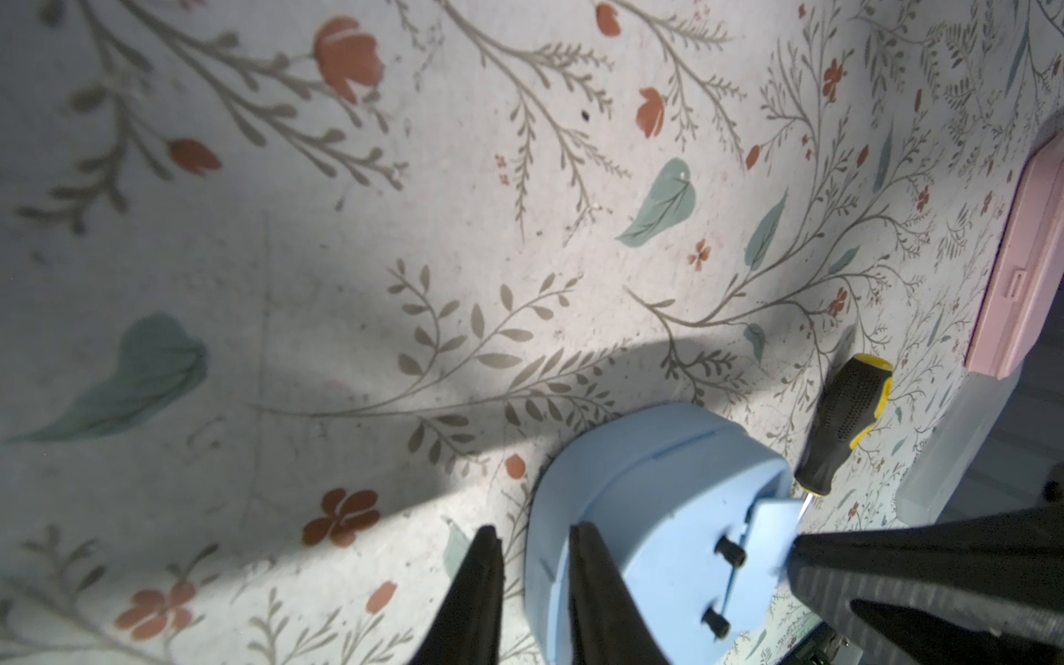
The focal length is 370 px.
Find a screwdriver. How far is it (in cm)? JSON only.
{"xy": [851, 409], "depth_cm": 20.3}
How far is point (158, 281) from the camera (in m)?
0.063
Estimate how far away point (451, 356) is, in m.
0.094
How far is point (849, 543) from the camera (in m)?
0.110
